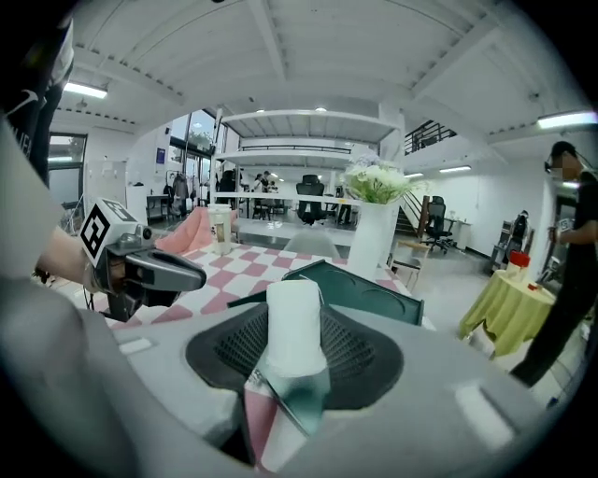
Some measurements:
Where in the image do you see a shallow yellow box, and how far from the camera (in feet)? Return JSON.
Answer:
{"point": null, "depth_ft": null}
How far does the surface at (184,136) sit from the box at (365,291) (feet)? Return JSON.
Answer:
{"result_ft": 20.8}
